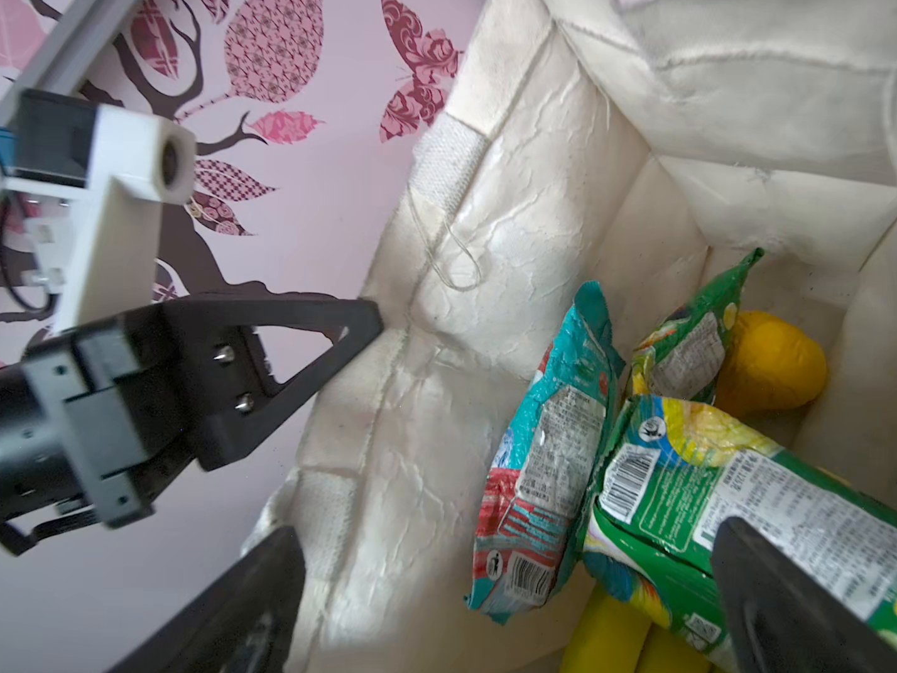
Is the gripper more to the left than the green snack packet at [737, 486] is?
Yes

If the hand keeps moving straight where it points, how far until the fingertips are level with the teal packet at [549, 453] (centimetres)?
~10.1 centimetres

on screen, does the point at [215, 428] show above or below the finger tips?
Above

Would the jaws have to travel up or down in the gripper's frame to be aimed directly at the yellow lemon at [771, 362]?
Down

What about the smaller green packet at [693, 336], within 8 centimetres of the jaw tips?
No

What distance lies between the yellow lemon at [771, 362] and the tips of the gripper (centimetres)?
~24.2 centimetres

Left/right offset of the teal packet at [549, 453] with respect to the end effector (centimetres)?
2.4 centimetres to the right

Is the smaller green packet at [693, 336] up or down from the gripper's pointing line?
Down

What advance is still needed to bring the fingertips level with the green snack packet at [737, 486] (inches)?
~2.3 inches

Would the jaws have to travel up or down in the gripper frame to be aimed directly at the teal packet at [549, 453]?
Down

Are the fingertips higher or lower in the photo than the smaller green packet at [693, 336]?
Lower

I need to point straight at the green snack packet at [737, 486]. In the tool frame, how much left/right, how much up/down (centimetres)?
9.5 centimetres to the right, 5.2 centimetres down

